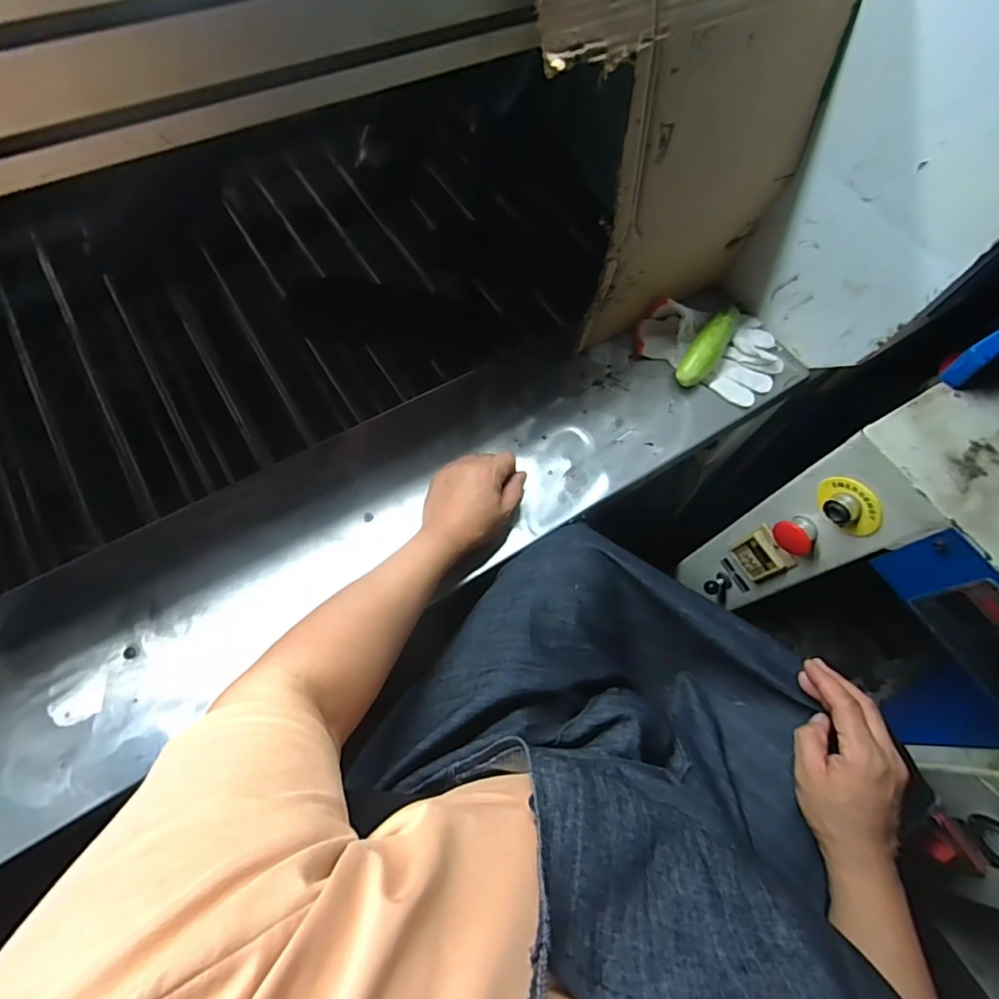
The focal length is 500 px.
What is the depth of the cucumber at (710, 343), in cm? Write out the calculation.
Opposite edges: (734, 308), (681, 387)
True size ≈ 12.1 cm
Apparent size = √((734 - 681)² + (387 - 308)²) = 95 px
Depth = focal length · true size / apparent size = 500 · 12.1 / 95 = 63.7 cm
